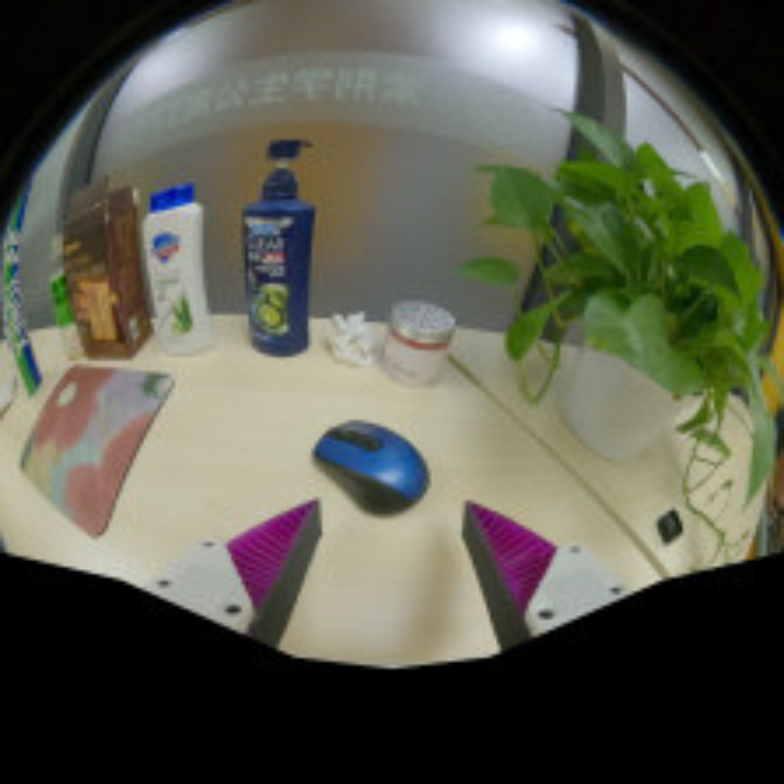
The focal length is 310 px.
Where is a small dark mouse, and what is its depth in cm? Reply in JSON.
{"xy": [376, 467], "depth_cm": 20.6}
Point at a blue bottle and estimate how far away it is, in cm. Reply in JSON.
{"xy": [278, 225], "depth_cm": 23.6}
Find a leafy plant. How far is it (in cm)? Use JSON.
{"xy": [645, 313], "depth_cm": 11.4}
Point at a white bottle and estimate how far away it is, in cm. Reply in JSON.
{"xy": [176, 222], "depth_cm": 20.9}
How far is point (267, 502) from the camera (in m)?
0.203
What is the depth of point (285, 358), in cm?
33.3
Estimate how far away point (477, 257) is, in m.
0.462
